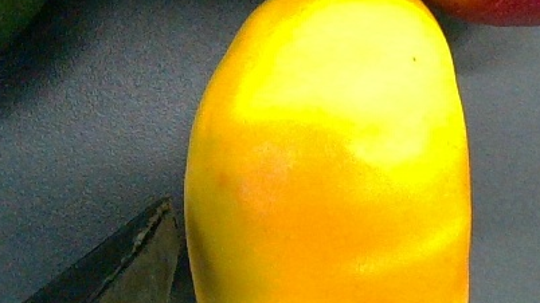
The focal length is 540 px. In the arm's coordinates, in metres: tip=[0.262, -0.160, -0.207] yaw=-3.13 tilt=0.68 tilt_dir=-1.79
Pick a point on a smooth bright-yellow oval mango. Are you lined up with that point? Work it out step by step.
Smooth bright-yellow oval mango: at (329, 193)
Where the gripper would land if lowered vertically: (386, 212)
Gap right in the picture ≈ -0.012 m
Gap up in the picture ≈ 0.004 m
Picture right, in the arm's axes = (cos(yaw), sin(yaw)) = (cos(-3.13), sin(-3.13)) = (-1.000, -0.012)
Picture up, in the arm's axes = (-sin(yaw), cos(yaw)) = (0.012, -1.000)
Move = gap right * picture right + gap up * picture up = -0.012 * (-1.000, -0.012) + 0.004 * (0.012, -1.000) = (0.012, -0.004) m
Goal = tip + move = (0.262, -0.160) + (0.012, -0.004) = (0.274, -0.164) m
Distance to move = sqrt(0.012^2 + (-0.004)^2) = 0.013 m
Lined up (within 0.02 m)? 0.013 < 0.02, so yes
